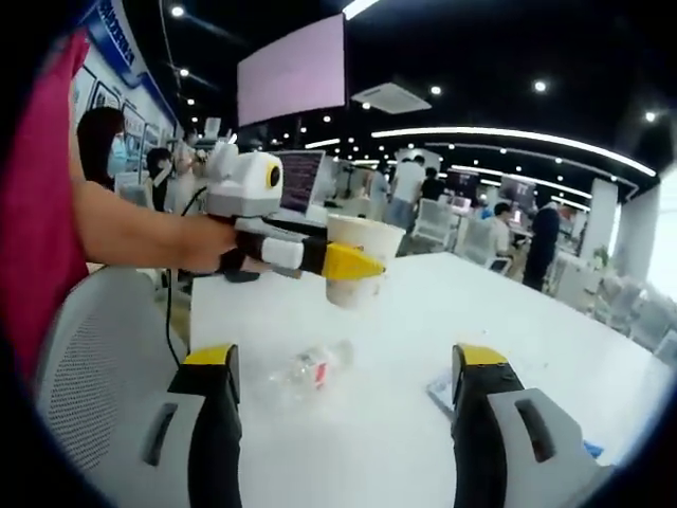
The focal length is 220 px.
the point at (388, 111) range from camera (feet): 11
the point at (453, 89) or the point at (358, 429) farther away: point at (453, 89)
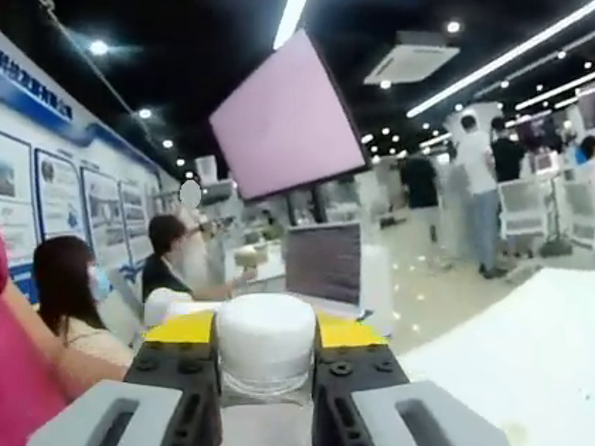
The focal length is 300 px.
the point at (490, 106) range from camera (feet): 15
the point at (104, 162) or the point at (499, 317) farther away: point at (104, 162)
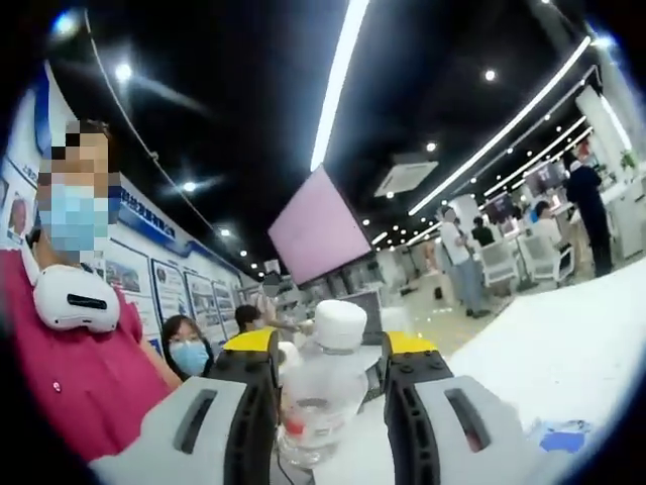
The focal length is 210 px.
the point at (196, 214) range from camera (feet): 9
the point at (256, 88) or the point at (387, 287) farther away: point at (387, 287)
